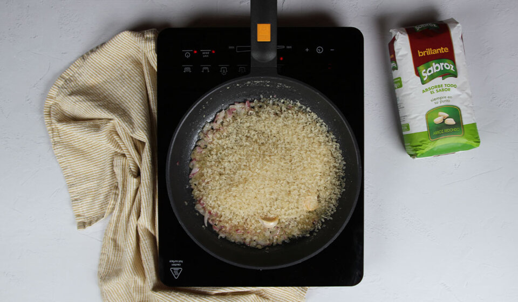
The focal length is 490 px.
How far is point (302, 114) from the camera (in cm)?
68.2
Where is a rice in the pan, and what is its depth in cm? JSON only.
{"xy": [266, 172], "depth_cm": 65.6}
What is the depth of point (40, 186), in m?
0.740
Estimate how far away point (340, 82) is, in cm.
66.9
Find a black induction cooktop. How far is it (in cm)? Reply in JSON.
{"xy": [225, 64], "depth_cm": 66.4}
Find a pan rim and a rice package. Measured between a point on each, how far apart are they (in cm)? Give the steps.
Pan rim: at (284, 81), depth ≈ 64.7 cm
Rice package: at (433, 89), depth ≈ 65.6 cm
Offset across the image ≈ 19.9 cm
Depth offset = 65.6 - 64.7 = 0.9 cm
Distance = √(offset across the image² + depth offset²) = √(19.9² + 0.9²) = 19.9 cm
